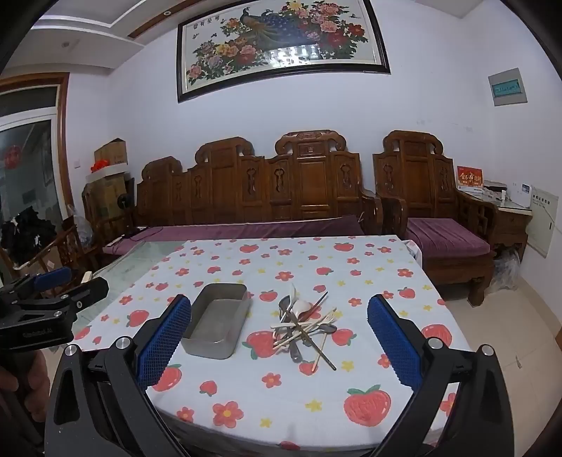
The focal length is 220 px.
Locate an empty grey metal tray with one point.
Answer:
(218, 322)

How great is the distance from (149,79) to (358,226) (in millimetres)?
2428

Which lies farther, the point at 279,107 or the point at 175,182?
the point at 175,182

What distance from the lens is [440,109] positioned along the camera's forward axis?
3.703 feet

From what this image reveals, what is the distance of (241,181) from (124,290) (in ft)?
3.965

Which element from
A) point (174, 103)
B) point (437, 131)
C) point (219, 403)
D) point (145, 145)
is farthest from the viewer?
point (145, 145)

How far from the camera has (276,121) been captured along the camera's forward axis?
1485mm

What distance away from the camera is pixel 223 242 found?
3.251ft

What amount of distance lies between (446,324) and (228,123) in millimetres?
1830

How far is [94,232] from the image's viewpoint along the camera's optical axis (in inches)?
57.28

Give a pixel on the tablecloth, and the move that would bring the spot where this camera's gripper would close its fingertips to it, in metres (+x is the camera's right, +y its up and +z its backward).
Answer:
(281,387), offset (0.002, -0.226, -0.184)

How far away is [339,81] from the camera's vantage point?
49.95 inches

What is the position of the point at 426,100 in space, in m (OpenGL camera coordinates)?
(1.144, 1.065, -1.145)

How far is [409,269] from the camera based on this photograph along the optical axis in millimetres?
598

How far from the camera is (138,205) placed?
6.213 ft

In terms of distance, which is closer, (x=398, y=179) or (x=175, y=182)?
(x=398, y=179)

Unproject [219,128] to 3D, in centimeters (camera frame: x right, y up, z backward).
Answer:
(-50.0, 89.8, -158.2)

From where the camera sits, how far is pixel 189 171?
1717 millimetres

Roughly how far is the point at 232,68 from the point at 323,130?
95.0 centimetres
